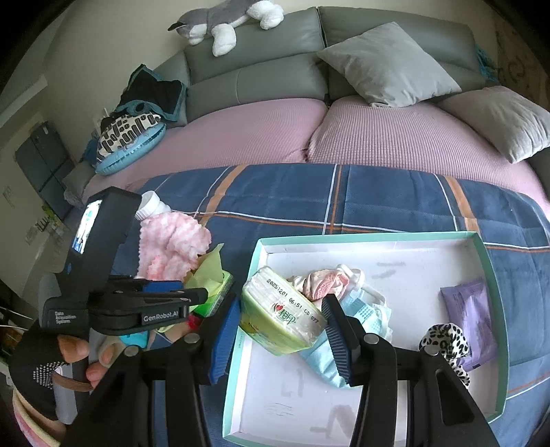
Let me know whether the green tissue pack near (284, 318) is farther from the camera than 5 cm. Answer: yes
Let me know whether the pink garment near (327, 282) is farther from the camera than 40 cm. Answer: no
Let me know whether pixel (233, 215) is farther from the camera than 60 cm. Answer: no
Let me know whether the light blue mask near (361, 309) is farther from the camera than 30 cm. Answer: no
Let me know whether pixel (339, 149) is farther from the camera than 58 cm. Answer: no
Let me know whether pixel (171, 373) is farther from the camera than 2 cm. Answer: yes
